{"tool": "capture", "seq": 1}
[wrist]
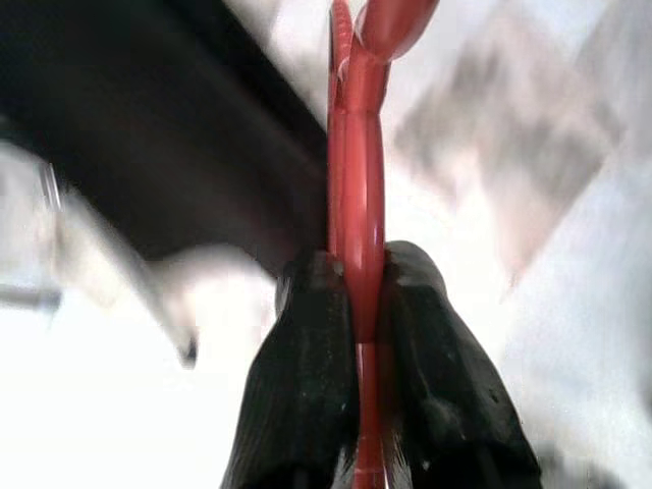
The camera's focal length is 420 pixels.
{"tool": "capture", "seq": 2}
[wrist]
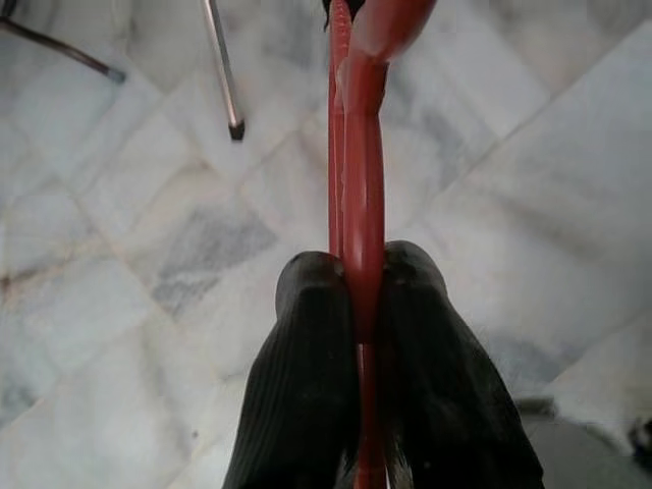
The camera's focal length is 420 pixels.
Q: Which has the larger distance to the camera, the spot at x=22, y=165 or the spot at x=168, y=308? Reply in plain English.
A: Of the spot at x=22, y=165 and the spot at x=168, y=308, the one with the larger depth is the spot at x=22, y=165.
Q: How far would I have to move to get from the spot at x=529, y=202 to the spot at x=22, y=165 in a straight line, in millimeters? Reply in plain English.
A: The distance separating the spot at x=529, y=202 and the spot at x=22, y=165 is roughly 1025 millimeters.
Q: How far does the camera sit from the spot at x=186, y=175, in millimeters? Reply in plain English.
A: The depth at the spot at x=186, y=175 is 806 millimeters.
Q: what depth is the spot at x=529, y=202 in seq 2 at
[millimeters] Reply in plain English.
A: The distance from the camera to the spot at x=529, y=202 in seq 2 is 657 millimeters.
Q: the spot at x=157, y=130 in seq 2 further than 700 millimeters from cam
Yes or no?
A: yes
